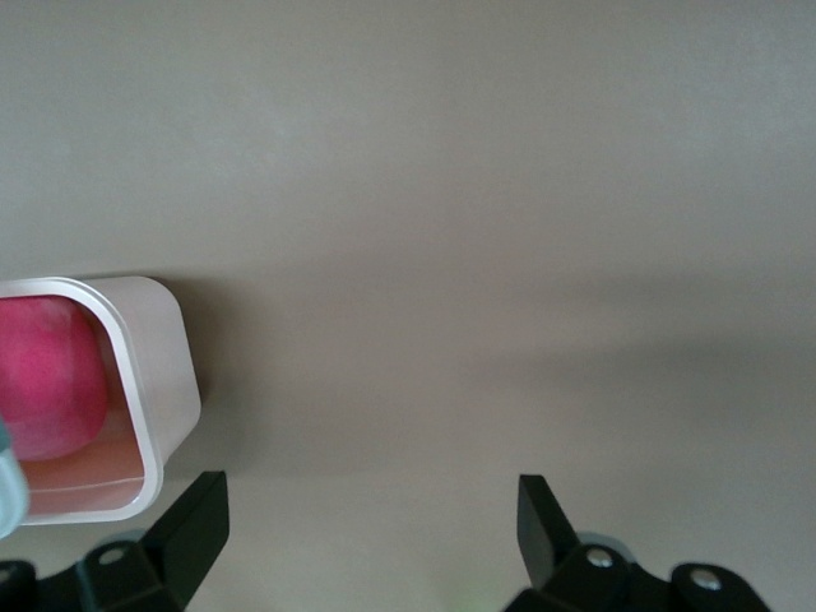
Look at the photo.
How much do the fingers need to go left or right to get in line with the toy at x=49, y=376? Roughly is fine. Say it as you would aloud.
Left: thirty-two centimetres
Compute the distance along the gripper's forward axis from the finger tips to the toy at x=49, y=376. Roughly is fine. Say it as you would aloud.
Twenty-eight centimetres
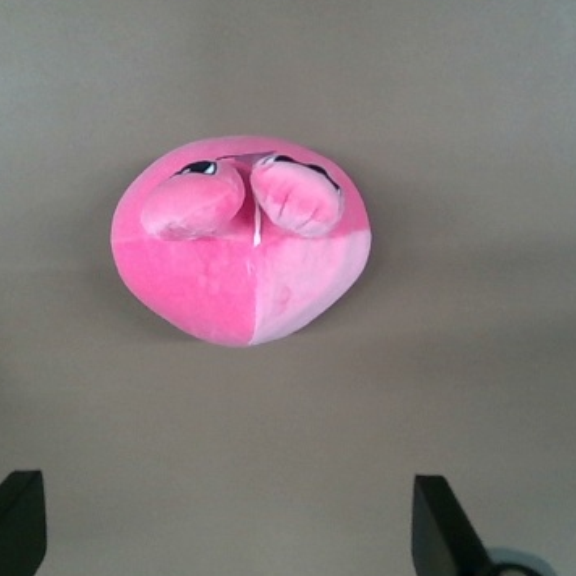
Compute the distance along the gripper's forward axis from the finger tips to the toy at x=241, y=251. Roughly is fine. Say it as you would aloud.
Twenty-two centimetres
